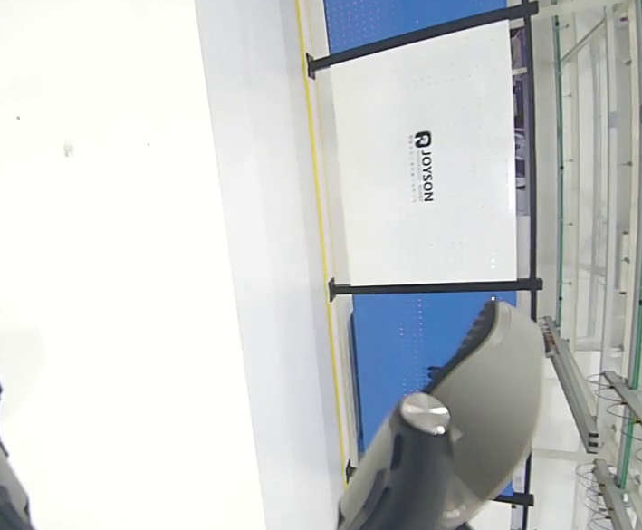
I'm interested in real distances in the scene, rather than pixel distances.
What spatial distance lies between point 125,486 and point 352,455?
322.8 centimetres

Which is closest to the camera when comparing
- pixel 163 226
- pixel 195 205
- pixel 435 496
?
pixel 435 496

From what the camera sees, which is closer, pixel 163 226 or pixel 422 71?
pixel 163 226

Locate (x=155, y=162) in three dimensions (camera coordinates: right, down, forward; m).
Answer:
(-0.124, -0.077, 0.309)

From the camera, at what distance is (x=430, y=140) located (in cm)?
265.6

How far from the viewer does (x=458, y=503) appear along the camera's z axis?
88mm

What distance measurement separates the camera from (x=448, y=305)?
9.254 feet

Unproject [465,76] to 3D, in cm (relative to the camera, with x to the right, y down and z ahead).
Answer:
(73.3, -98.2, 254.6)

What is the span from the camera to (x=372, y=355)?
3.032 metres

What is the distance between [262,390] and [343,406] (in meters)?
1.284

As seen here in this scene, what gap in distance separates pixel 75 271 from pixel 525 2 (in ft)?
9.085

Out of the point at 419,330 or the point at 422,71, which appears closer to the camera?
the point at 422,71

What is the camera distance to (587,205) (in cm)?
479.3

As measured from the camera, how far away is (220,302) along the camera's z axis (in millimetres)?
391

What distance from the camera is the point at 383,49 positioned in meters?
2.611

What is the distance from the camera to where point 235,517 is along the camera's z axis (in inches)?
16.09

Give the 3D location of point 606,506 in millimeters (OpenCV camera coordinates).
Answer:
(2780, 2371, 4688)

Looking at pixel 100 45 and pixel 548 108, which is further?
pixel 548 108

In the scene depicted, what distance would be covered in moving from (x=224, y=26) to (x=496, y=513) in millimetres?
3293

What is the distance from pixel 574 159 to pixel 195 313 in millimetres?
5020

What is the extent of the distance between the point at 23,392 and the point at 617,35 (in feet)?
17.908

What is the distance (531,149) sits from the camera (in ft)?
8.442

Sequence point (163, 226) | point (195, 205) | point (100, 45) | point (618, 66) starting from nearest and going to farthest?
point (100, 45)
point (163, 226)
point (195, 205)
point (618, 66)
